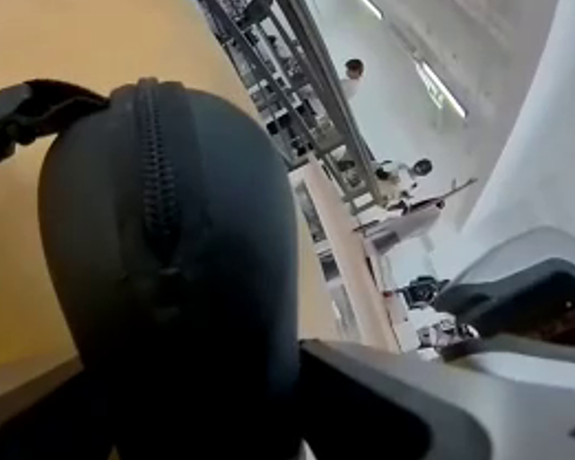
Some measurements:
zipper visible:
YES
